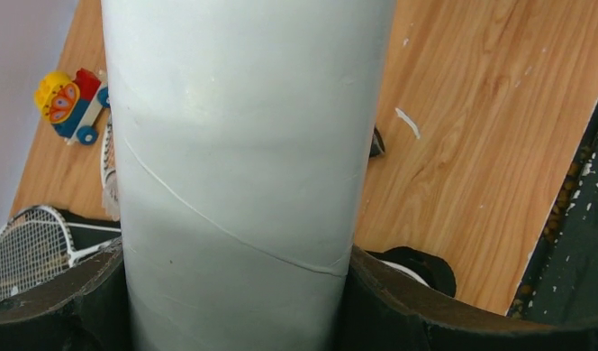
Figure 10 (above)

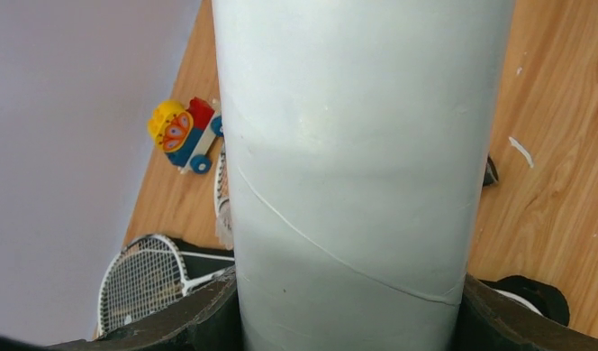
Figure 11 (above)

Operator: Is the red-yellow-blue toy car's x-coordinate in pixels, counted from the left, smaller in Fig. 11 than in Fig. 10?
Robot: No
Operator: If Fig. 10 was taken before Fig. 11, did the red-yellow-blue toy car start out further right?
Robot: No
